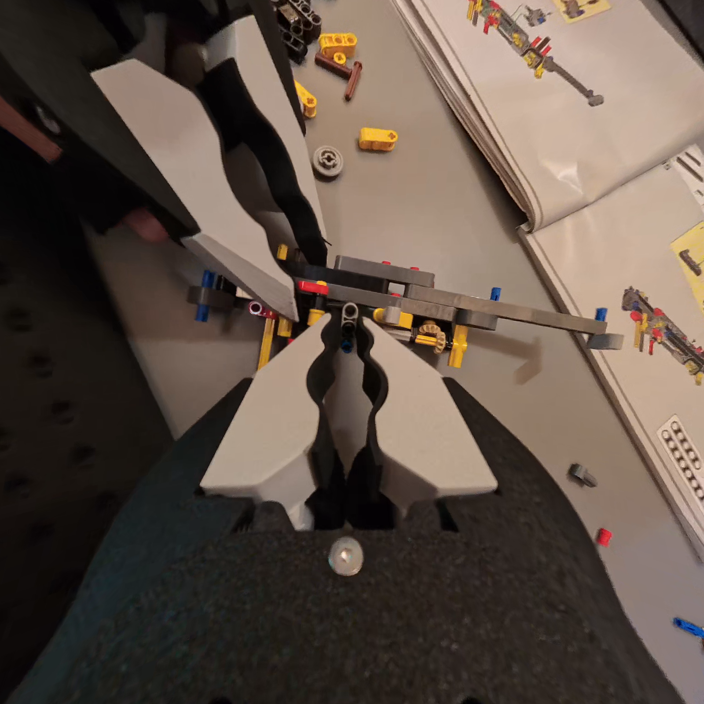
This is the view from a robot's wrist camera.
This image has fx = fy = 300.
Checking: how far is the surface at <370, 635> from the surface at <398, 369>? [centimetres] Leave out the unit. 6.8
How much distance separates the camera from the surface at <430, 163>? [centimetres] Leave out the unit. 19.5
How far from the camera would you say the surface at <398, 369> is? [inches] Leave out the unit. 3.9
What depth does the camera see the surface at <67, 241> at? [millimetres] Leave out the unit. 140
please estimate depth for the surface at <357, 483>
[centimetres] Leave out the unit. 16.6
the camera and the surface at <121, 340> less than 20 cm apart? Yes.
